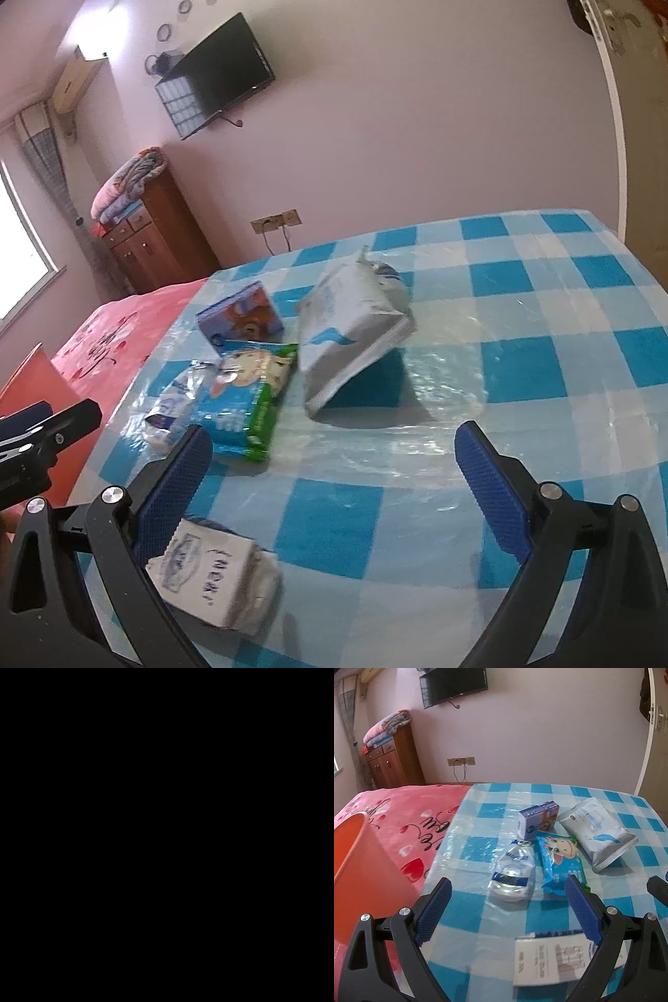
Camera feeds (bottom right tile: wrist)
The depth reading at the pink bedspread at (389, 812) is 61.3 cm.
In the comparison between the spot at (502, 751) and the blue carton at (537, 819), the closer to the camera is the blue carton at (537, 819).
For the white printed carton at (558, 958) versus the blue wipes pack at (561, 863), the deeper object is the blue wipes pack.
